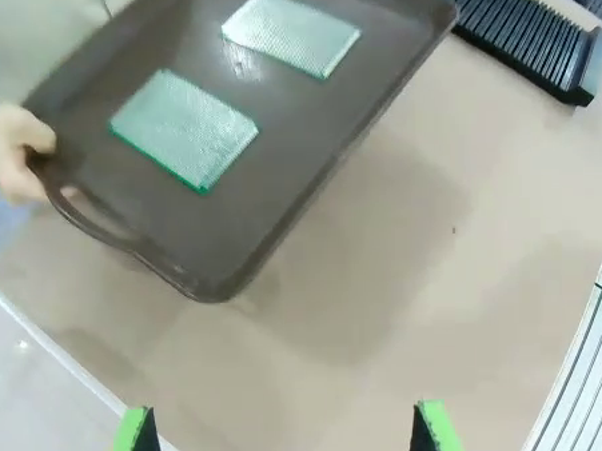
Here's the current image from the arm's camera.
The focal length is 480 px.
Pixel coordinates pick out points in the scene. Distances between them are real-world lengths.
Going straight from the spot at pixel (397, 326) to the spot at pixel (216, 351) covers 18.0 centimetres.
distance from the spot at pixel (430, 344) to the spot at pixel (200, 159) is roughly 28.5 centimetres
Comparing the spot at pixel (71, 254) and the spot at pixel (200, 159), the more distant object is the spot at pixel (71, 254).
